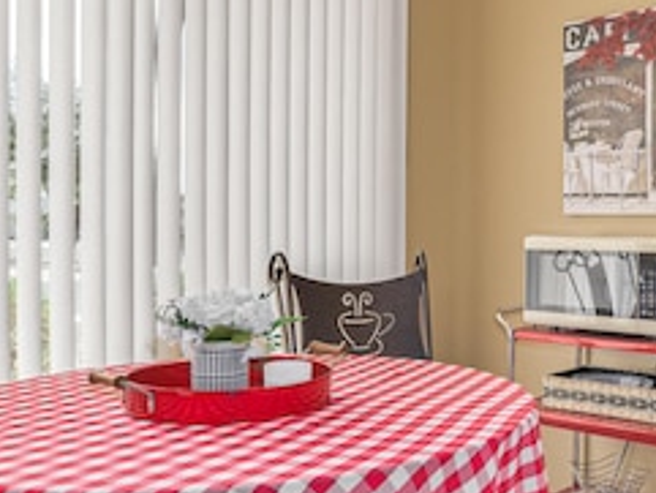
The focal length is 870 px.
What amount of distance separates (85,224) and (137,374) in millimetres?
851

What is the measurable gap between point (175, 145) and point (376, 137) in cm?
82

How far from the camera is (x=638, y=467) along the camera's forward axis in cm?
299

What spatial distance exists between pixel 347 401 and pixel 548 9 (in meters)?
2.14

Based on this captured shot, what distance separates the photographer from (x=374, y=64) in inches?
125

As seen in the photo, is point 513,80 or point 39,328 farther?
point 513,80

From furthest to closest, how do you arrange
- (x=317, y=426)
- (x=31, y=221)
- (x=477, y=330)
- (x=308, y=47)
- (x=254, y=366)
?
(x=477, y=330) → (x=308, y=47) → (x=31, y=221) → (x=254, y=366) → (x=317, y=426)

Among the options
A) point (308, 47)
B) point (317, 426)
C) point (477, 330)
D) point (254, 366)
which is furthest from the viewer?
point (477, 330)

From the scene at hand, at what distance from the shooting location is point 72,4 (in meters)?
2.44

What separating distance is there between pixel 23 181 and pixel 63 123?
18cm

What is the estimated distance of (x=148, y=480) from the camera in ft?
3.76

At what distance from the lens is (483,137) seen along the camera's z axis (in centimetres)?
346

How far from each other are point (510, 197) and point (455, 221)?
0.91ft

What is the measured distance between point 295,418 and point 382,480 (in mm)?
350

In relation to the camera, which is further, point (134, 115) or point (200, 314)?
point (134, 115)

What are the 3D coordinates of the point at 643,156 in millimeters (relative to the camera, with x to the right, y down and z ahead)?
(1090, -310, 2865)

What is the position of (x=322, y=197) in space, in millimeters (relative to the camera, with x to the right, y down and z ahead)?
(-4, -170, 3024)

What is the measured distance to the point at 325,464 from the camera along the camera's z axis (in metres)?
1.19

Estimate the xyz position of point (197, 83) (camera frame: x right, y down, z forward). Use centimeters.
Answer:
(-37, -49, 268)

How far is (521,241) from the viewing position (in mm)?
3318

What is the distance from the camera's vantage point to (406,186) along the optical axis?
11.0ft

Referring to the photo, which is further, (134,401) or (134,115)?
(134,115)

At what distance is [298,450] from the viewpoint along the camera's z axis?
127 centimetres
